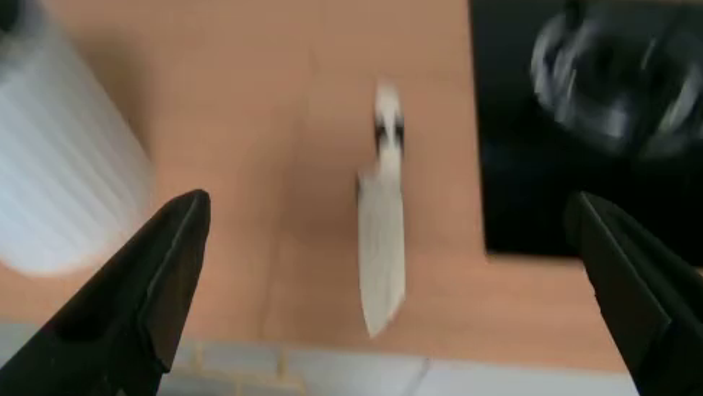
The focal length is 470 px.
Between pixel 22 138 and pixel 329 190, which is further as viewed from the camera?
pixel 329 190

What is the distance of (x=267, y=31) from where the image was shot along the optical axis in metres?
0.561

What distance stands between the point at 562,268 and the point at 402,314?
150 millimetres

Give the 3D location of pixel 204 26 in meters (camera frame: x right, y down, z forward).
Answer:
(-0.175, -0.202, 0.562)

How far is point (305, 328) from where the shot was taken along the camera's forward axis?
1.255 ft

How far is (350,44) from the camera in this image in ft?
1.806

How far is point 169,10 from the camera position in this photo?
57.8cm

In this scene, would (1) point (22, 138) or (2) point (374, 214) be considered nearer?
(1) point (22, 138)

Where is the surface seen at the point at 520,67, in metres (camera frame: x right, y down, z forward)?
(0.189, -0.146, 0.528)

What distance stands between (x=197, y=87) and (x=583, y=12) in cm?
46.8

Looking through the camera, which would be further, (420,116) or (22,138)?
(420,116)

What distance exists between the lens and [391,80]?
520 millimetres

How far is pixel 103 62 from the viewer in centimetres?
53.5

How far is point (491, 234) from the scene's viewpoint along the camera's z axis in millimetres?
425

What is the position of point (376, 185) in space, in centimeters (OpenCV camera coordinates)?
(2.2, -1.1, 43.6)

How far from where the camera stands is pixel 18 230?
0.322m

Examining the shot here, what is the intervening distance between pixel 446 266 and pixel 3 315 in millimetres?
375

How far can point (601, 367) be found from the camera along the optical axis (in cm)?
37.2

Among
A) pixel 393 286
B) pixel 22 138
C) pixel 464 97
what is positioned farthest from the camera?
pixel 464 97

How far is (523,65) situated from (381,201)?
24.7cm

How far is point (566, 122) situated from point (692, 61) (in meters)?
0.186

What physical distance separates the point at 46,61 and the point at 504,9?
19.41 inches

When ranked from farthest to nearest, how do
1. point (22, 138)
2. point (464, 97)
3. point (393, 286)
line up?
point (464, 97) → point (393, 286) → point (22, 138)
